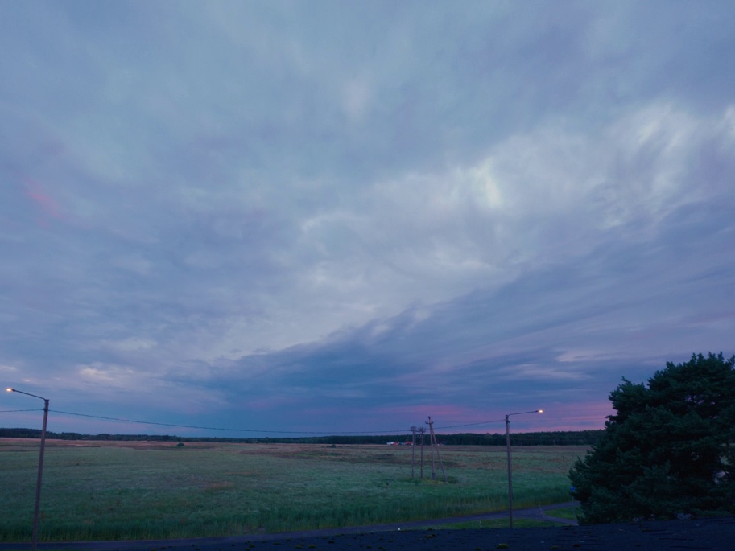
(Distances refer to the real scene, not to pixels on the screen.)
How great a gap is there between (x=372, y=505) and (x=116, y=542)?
23044 mm

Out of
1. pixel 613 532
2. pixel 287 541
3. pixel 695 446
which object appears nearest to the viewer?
pixel 613 532

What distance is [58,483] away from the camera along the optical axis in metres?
57.5

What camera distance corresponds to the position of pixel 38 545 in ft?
87.6

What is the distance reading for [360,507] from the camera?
43.5 metres

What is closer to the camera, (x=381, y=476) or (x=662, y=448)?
(x=662, y=448)

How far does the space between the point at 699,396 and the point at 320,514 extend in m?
26.9

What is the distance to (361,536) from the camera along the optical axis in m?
14.4

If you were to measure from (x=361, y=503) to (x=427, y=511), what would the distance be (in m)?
8.48

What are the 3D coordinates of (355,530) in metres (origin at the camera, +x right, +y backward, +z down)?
(-0.96, -34.14, 17.00)

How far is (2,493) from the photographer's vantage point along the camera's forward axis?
4827 cm

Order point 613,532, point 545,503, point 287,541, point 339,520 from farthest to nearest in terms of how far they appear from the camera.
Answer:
point 545,503 → point 339,520 → point 287,541 → point 613,532

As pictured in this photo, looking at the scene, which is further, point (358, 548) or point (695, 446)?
point (695, 446)

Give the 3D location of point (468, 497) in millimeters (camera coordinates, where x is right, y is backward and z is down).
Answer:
(9158, -49172, 20823)

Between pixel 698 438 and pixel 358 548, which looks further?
pixel 698 438

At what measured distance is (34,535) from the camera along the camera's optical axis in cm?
2419

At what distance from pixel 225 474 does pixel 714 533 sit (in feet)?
245

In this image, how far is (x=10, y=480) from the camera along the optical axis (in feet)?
194

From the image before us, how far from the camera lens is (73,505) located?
42.0m

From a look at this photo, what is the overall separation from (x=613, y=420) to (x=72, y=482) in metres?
61.4

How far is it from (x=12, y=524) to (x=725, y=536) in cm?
3816

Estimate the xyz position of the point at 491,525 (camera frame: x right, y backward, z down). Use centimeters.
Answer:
(812, -3539, 1681)

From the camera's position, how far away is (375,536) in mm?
14029
